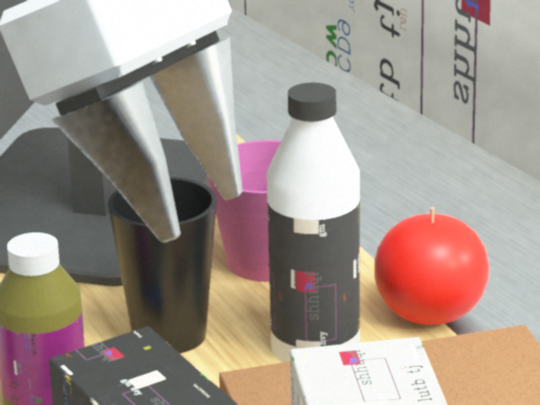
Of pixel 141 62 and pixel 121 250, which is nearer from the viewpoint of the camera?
pixel 141 62

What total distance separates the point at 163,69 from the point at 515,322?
1.655ft

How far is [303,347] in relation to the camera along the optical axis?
1300mm

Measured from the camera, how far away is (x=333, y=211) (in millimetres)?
1257

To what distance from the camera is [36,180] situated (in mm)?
1534

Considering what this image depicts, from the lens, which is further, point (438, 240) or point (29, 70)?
point (438, 240)

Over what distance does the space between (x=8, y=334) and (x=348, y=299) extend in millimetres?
218

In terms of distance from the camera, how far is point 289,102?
4.088 feet

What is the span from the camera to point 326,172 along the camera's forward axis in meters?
1.249

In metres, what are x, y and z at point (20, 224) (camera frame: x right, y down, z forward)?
(-0.180, 0.016, 1.472)

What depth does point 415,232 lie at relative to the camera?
1.324m

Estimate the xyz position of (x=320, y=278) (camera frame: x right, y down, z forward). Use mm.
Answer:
(31, 48, 1276)

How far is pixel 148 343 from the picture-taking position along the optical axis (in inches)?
46.96

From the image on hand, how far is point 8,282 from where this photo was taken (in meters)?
1.224

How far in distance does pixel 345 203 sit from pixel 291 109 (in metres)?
0.068

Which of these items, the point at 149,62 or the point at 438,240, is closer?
the point at 149,62

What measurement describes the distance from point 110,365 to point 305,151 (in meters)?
0.185
